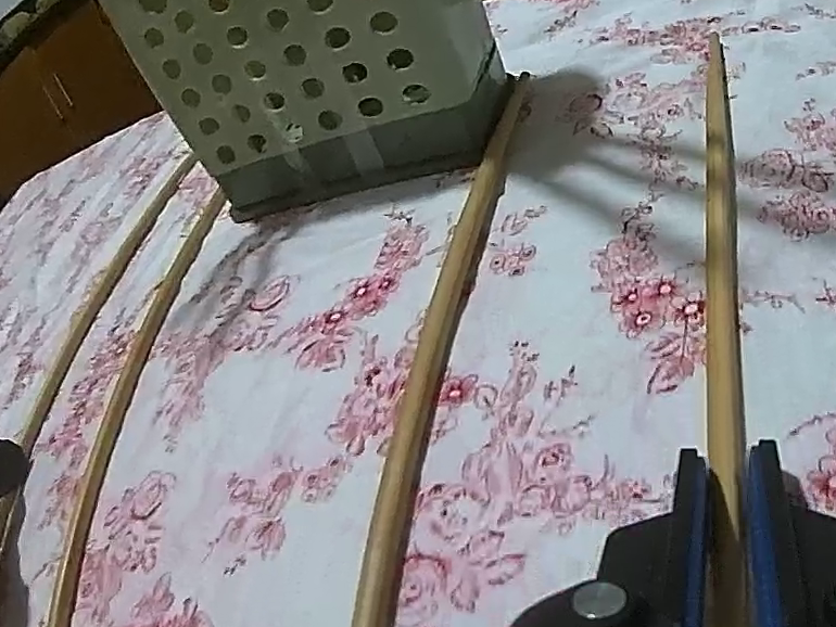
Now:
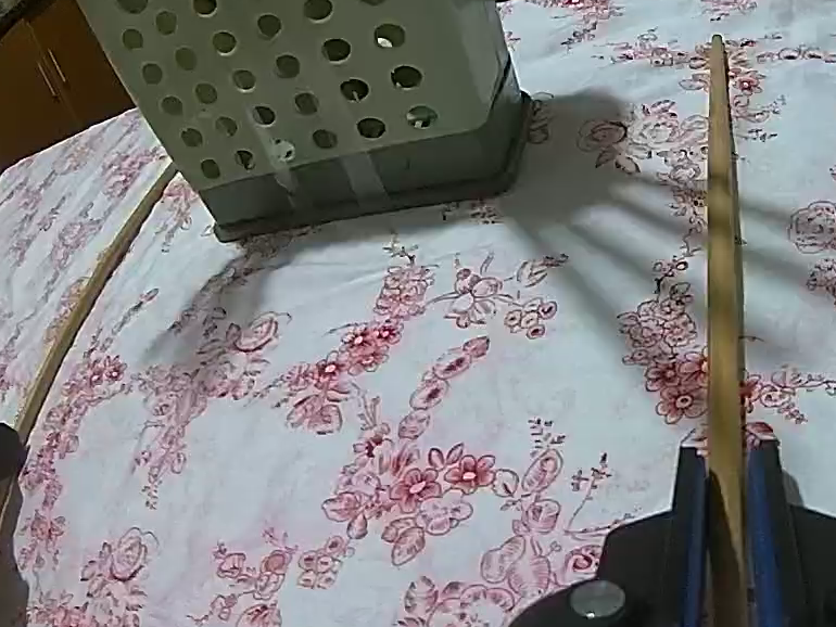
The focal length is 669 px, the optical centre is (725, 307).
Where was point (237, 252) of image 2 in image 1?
[251, 230]
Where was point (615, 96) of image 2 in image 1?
[591, 72]
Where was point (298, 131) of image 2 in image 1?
[305, 114]
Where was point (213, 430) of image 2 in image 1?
[229, 379]
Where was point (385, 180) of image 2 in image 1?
[385, 155]
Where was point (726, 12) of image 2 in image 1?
out of view
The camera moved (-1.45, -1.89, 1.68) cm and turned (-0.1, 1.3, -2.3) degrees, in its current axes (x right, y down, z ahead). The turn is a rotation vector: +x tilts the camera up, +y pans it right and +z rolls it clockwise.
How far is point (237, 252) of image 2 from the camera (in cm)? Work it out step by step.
In image 1: (251, 230)
Lens distortion: too large to triangulate
Depth by eye ≈ 19.6 cm
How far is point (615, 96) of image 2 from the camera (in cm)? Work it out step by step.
In image 1: (591, 72)
Lens distortion: too large to triangulate
Depth by eye ≈ 23.0 cm
